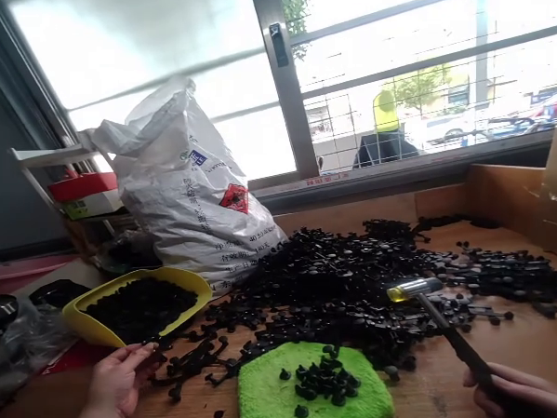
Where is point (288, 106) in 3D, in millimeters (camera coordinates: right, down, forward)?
(21, -367, 912)

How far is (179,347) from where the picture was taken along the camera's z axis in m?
0.465

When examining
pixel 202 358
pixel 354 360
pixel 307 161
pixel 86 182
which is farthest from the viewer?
pixel 307 161

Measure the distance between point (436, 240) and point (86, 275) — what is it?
3.279 ft

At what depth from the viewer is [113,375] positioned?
0.293 metres

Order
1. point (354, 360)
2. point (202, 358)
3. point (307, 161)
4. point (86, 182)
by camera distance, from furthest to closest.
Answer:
1. point (307, 161)
2. point (86, 182)
3. point (202, 358)
4. point (354, 360)

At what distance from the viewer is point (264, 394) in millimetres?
325

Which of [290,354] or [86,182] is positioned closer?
[290,354]

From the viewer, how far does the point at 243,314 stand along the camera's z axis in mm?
557

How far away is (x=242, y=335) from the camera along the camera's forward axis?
0.488 m

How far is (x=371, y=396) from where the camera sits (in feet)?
0.999

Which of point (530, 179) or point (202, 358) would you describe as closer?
point (202, 358)

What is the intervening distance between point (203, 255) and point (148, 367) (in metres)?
0.337

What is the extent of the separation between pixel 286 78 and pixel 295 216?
0.499 metres

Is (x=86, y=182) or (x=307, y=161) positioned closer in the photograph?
(x=86, y=182)

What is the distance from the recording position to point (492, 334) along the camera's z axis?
0.431m

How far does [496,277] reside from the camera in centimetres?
53.3

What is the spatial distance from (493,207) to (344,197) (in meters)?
0.398

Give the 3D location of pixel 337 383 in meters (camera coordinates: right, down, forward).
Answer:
(0.075, 0.283, 0.323)

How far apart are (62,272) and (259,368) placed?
2.266 feet

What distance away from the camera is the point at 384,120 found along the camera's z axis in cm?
158.2

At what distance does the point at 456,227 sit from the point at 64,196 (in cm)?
112.2

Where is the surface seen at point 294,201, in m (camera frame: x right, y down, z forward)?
(0.048, -0.026, 0.984)
